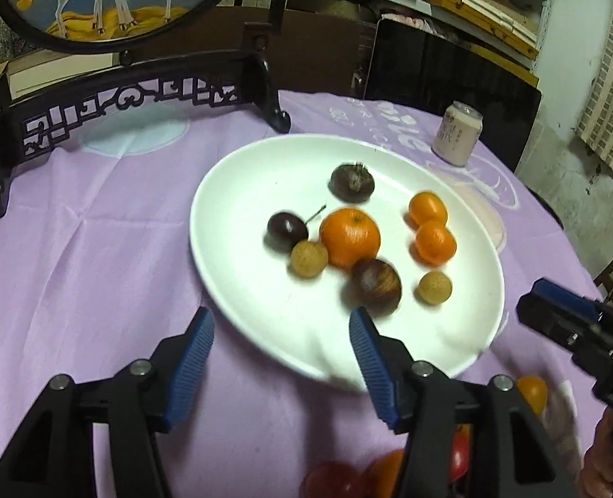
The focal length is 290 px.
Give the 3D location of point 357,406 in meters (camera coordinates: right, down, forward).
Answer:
(0.032, 0.093, 0.153)

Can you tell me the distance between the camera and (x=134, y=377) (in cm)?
6.8

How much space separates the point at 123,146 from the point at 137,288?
0.22 m

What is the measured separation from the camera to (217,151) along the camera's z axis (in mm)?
304

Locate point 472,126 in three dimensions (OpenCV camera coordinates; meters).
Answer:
(0.250, -0.176, 0.353)

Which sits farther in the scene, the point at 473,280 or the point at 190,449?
the point at 473,280

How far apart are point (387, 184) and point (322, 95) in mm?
288

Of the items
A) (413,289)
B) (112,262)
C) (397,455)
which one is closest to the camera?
(397,455)

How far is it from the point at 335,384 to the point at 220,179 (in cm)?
17.1

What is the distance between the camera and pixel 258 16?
0.75 meters

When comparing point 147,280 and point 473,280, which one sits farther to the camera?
point 473,280

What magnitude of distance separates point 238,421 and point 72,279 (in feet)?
0.50

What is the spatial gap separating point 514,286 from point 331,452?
0.795ft

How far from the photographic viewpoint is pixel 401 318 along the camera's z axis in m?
0.19

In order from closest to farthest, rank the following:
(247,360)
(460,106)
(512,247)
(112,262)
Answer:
(247,360), (112,262), (512,247), (460,106)

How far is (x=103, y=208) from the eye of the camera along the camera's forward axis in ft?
0.70

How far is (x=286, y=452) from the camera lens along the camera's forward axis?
0.420 ft

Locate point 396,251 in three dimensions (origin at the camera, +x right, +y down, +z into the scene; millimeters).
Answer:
(77, 2, 240)

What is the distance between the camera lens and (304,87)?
37.45 inches

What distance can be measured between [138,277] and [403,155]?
360 mm

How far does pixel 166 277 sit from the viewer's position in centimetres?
18.3

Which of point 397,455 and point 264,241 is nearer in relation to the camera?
point 397,455

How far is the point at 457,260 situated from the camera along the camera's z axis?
0.24m
